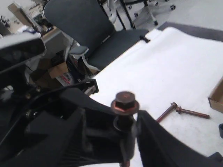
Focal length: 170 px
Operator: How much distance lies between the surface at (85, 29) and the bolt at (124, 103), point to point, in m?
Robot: 1.513 m
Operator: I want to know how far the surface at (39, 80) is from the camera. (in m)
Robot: 2.099 m
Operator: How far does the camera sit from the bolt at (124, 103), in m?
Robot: 0.110 m
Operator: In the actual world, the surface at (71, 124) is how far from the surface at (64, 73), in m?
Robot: 2.025 m
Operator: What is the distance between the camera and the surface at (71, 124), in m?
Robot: 0.094 m
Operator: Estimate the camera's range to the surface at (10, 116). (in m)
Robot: 0.157 m
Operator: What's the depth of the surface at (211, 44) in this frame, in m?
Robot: 0.559 m
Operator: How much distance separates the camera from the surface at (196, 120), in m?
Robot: 0.407 m
